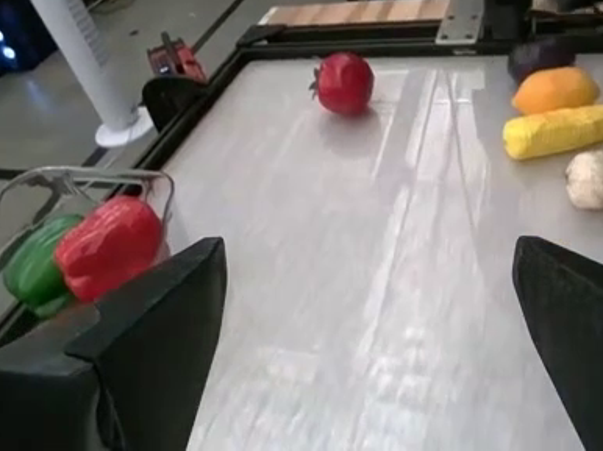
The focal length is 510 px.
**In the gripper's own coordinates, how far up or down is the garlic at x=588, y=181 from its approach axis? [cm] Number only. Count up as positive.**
-8.5

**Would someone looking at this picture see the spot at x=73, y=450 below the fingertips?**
yes

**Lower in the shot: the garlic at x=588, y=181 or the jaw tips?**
the jaw tips

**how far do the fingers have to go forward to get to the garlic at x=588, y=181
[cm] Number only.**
27.5

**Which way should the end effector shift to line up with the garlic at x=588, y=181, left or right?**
right

